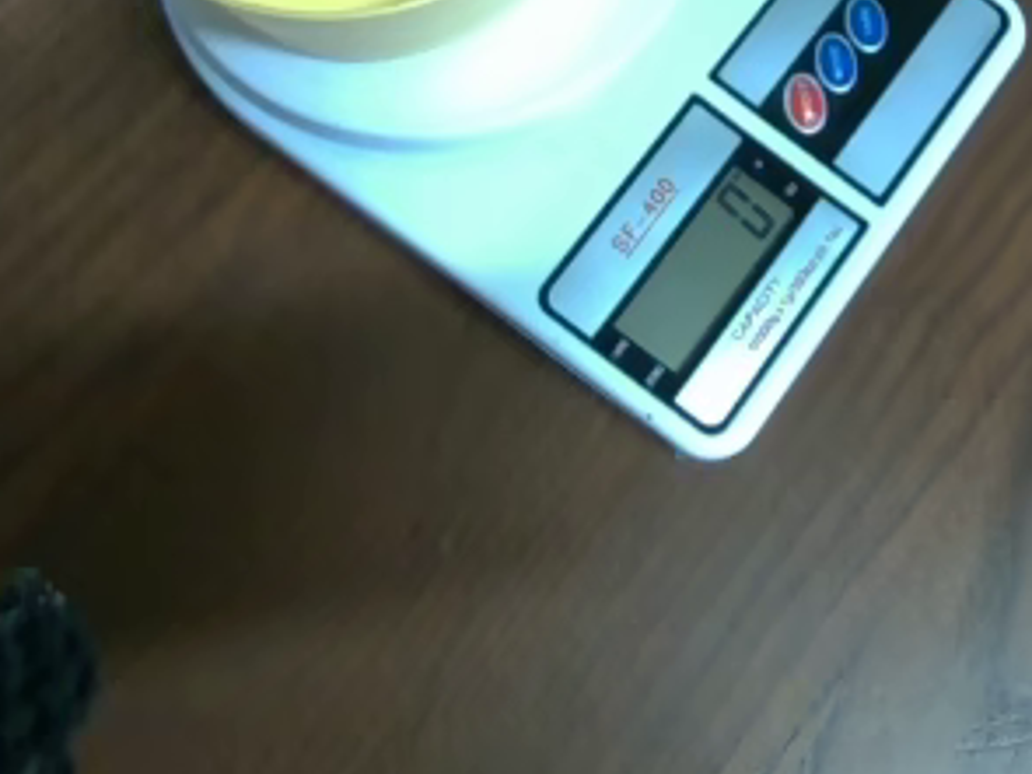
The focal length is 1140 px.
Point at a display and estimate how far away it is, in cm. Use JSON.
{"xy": [715, 257], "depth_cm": 28.0}
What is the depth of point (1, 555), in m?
0.272
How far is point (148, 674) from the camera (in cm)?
26.5
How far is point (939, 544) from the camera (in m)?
0.278
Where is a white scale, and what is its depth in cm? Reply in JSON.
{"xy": [655, 159], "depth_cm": 28.4}
